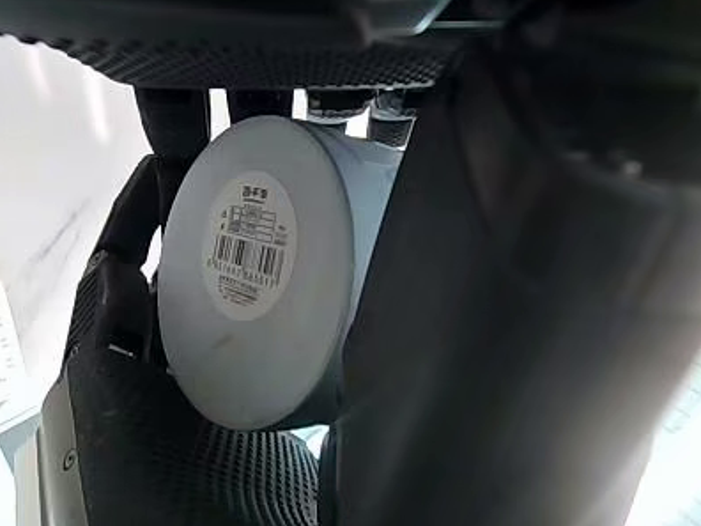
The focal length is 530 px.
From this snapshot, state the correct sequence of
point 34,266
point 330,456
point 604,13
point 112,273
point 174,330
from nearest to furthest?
point 604,13, point 330,456, point 174,330, point 112,273, point 34,266

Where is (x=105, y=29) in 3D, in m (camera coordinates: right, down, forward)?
(-0.028, -0.026, 0.056)

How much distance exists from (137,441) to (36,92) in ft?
2.05

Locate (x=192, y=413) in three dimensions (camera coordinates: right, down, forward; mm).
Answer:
(-30, 28, 98)

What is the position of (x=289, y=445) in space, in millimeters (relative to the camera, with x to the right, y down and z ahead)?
(-11, 32, 93)

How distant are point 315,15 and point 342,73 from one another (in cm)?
1.8

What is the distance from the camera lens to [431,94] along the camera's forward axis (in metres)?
0.06

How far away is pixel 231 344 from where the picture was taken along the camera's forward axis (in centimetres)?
9.1

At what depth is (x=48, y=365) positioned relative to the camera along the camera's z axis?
2.669ft

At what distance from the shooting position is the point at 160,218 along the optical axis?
0.14 meters

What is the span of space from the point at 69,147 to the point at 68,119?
0.04 m

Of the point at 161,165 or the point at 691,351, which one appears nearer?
the point at 691,351

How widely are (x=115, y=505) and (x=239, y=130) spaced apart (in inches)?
2.60

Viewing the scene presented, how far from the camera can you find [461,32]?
59 millimetres

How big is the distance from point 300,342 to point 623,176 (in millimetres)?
50

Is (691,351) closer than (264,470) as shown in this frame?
Yes

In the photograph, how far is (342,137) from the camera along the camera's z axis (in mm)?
87

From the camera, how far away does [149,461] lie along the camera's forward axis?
0.281 ft

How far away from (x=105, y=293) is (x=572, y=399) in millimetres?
103

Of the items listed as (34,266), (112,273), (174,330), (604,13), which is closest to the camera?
(604,13)

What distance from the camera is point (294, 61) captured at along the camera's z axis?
0.07m

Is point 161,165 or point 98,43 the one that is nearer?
point 98,43

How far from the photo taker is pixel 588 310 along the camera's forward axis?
1.93 inches
